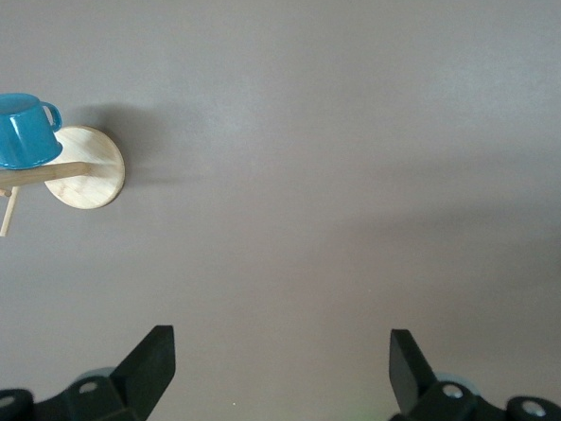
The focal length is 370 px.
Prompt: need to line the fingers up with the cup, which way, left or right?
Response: Left.

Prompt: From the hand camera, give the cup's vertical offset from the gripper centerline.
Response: 117 mm up.

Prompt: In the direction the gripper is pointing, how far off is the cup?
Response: 285 mm.

